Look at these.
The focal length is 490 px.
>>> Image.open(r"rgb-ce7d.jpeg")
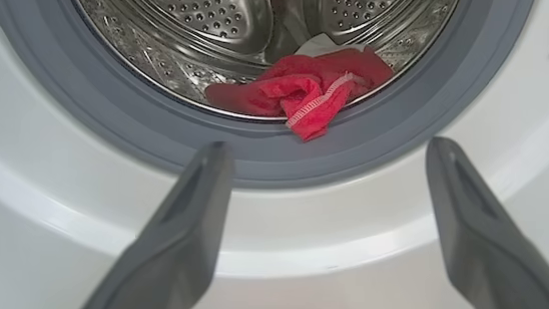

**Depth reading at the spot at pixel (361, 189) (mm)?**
396

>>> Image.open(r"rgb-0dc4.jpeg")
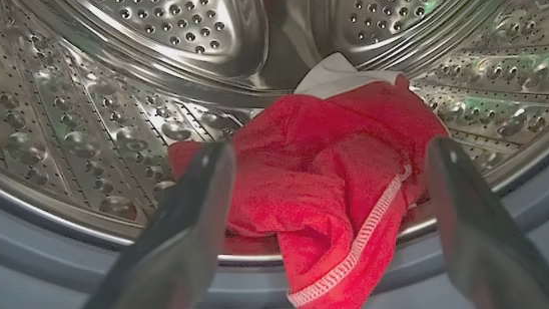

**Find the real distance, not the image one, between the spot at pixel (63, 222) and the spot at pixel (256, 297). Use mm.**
102

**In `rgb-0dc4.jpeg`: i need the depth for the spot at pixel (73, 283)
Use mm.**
228

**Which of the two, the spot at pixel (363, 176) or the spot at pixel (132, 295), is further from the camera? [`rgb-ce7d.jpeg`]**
spot at pixel (363, 176)

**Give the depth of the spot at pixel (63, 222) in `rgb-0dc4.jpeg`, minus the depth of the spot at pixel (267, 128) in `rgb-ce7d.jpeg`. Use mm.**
-173

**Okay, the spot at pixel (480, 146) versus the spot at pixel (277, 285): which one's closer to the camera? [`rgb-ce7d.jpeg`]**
spot at pixel (480, 146)

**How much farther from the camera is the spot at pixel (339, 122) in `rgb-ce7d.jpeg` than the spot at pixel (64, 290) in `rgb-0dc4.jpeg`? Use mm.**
184

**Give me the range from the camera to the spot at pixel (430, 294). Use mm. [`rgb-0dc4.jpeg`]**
202

